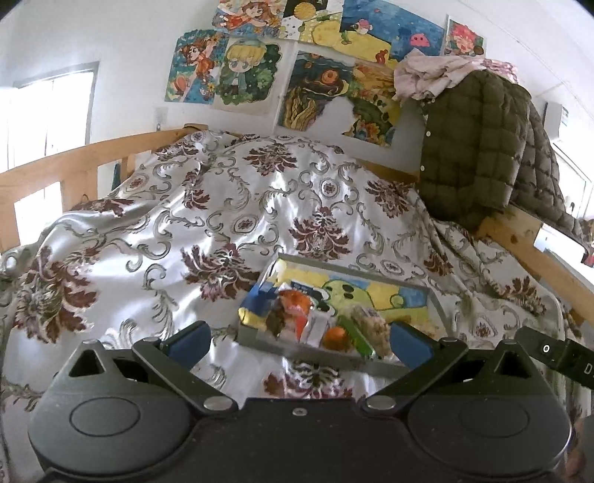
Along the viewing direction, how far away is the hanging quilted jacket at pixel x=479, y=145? 74.6 centimeters
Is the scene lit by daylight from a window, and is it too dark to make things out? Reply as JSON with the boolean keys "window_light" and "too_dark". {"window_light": true, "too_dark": false}
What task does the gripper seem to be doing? It seems to be reaching toward a tray of small colourful items, perhaps to pick something up.
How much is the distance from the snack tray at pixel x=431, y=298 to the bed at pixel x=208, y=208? 56.7 centimeters
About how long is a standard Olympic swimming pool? A standard Olympic swimming pool is 50 metres long.
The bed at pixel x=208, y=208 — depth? 66.5 centimeters
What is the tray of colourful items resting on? The patterned fabric cover
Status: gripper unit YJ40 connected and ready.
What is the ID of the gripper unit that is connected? YJ40
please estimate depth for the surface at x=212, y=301 42.4 centimeters
